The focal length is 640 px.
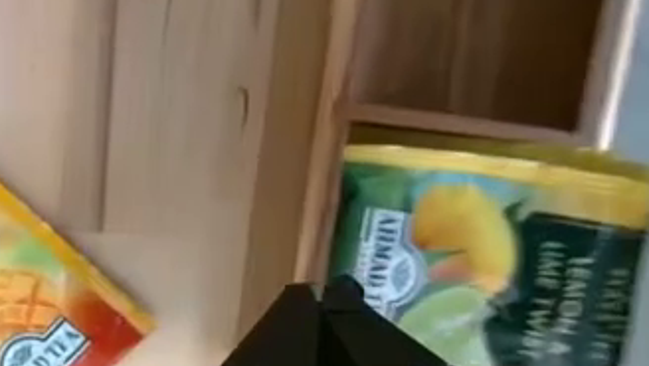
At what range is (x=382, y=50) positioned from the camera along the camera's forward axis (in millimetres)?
202

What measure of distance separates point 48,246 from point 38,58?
2.06 inches

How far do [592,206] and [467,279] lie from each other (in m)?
0.035

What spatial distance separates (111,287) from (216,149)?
2.02 inches

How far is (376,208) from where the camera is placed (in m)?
0.157

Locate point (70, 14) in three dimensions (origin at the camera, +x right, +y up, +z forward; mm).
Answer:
(-70, 46, 173)

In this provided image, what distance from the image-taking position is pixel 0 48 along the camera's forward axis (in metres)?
0.168

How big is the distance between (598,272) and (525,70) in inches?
3.08

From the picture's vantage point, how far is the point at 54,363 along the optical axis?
17.9cm

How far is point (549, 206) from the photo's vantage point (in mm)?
160

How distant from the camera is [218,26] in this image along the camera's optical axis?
0.187 m

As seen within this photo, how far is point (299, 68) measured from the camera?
7.75 inches

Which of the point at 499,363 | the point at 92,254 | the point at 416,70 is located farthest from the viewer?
the point at 416,70

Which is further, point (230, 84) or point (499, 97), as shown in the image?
point (499, 97)

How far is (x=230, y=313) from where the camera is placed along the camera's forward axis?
0.201 m

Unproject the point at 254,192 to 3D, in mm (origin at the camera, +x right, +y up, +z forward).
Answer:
(-22, -3, 198)

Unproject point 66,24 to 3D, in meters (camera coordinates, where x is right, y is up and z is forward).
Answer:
(-0.071, 0.043, 0.173)

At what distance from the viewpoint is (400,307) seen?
15.8cm

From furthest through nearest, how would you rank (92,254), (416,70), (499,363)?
1. (416,70)
2. (92,254)
3. (499,363)

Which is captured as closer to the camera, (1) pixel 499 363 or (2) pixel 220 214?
(1) pixel 499 363

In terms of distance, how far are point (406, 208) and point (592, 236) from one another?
0.046 metres

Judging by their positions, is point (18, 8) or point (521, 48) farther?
point (521, 48)

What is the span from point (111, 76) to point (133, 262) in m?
0.055
